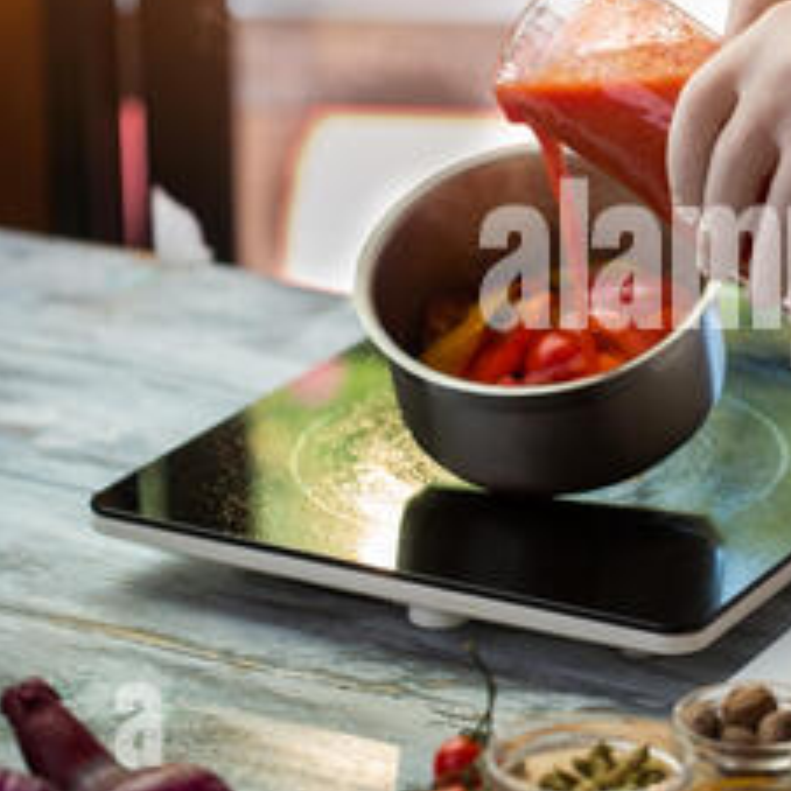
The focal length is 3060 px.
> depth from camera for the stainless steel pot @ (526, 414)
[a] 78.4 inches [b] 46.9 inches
b
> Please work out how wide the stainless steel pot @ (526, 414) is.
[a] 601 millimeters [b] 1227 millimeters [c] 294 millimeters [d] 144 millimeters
d
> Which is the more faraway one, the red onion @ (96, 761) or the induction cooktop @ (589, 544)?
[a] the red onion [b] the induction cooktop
b
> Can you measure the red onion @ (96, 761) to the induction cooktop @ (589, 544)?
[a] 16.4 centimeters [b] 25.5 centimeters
b
